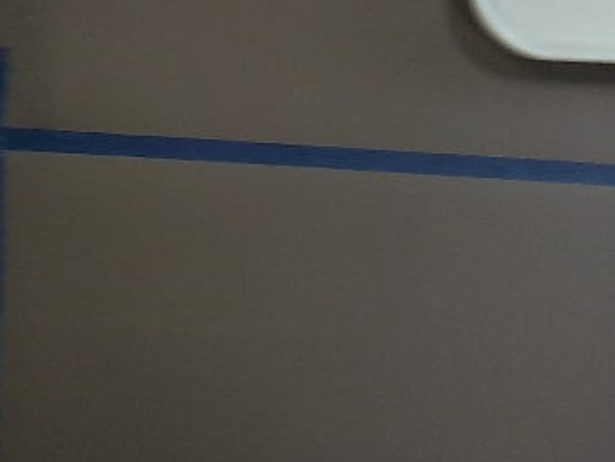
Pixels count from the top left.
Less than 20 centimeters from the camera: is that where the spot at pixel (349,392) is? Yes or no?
no
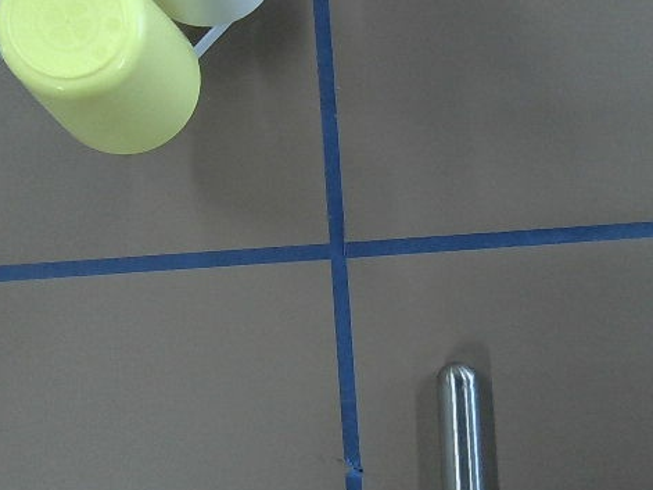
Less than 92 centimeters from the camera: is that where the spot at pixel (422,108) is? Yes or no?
yes
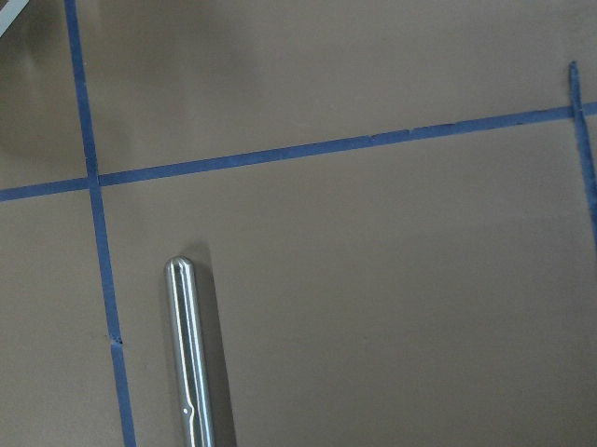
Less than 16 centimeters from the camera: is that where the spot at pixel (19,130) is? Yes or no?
no
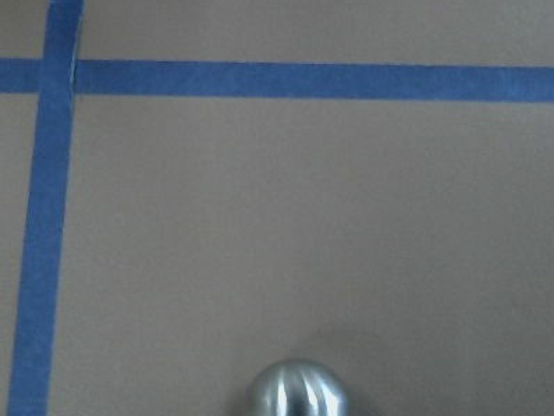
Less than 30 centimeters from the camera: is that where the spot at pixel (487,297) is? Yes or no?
yes
